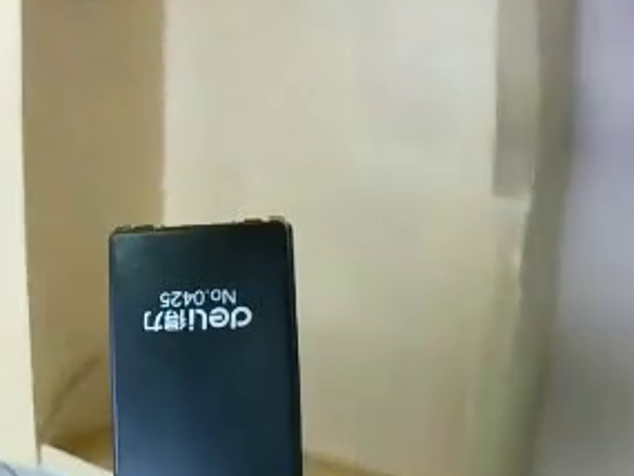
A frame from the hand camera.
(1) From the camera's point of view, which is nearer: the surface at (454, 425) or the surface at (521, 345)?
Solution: the surface at (521, 345)
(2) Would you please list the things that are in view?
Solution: A black rectangular object with white lettering and some beige panels or walls are in view.
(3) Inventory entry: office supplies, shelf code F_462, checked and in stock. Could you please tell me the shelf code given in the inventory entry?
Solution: Shelf code F_462.
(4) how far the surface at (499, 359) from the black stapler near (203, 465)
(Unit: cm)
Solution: roughly 13.6 centimeters
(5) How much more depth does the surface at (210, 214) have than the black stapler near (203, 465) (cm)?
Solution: roughly 25.1 centimeters
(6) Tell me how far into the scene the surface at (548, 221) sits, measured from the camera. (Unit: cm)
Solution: roughly 25.5 centimeters
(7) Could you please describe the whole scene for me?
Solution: A black, rectangular object with white printing on it stands out against a blurry, pale beige background. The printing appears upside down, and the surroundings look like tan panels or walls, with a purplish-grey blur along the right side.
